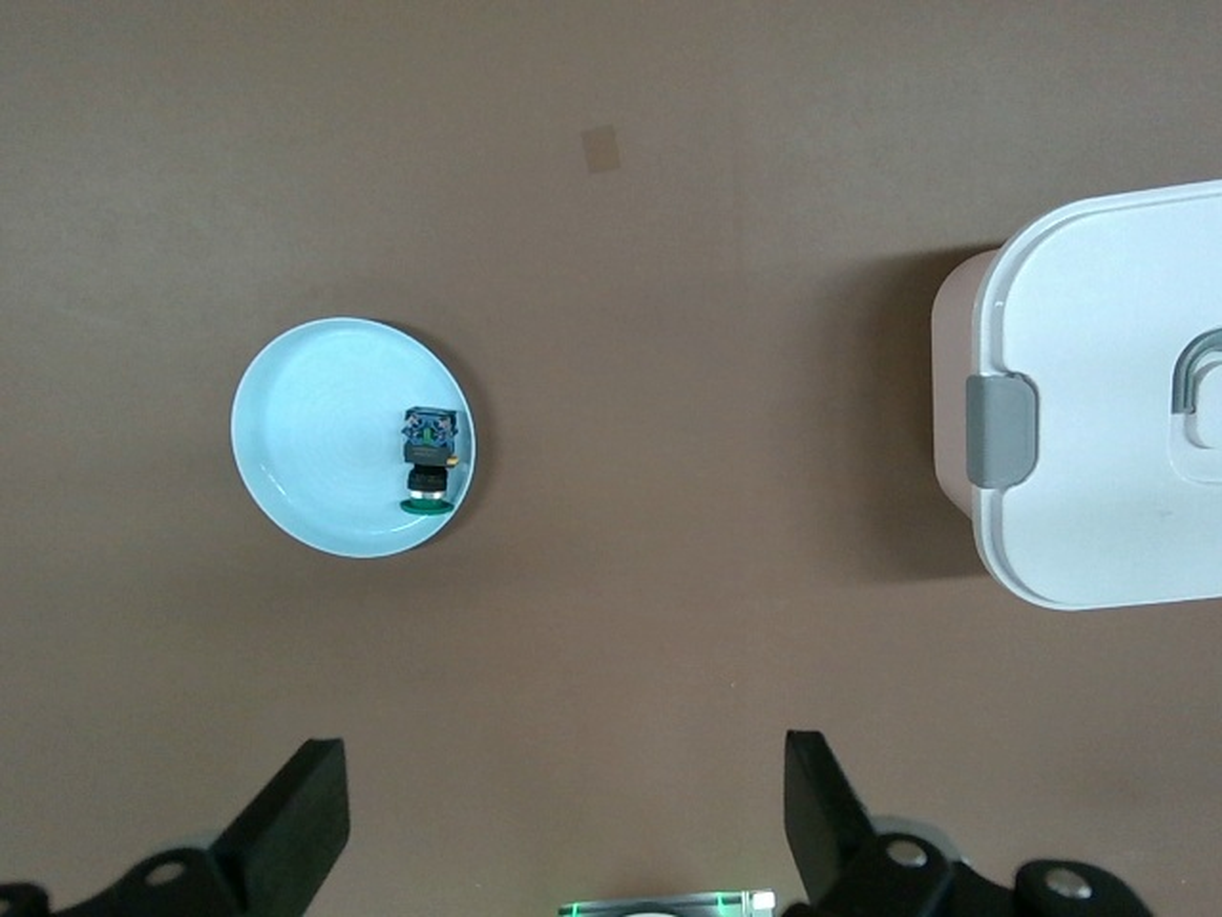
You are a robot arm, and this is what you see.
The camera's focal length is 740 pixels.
Kindly provide the distance between the blue plate at (x=308, y=430) and the green switch at (x=434, y=459).
[A] 21.1 cm
[B] 40.6 cm
[C] 10.9 cm
Answer: C
I'm about to grab the blue plate at (x=308, y=430). How wide is it?
[A] 18.4 cm
[B] 40.2 cm
[C] 27.2 cm
[D] 12.5 cm
Answer: A
